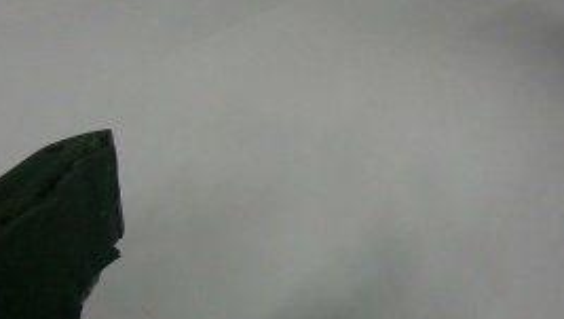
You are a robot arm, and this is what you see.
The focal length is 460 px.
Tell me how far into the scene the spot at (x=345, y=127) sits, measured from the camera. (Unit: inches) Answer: 8.5 inches
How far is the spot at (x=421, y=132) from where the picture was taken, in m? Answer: 0.223 meters
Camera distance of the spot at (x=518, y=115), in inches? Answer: 9.7 inches
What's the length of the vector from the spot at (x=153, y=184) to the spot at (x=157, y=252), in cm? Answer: 2.8 centimeters
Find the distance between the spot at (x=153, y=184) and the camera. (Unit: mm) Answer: 177 millimeters
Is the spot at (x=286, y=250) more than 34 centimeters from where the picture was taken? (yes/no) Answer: no
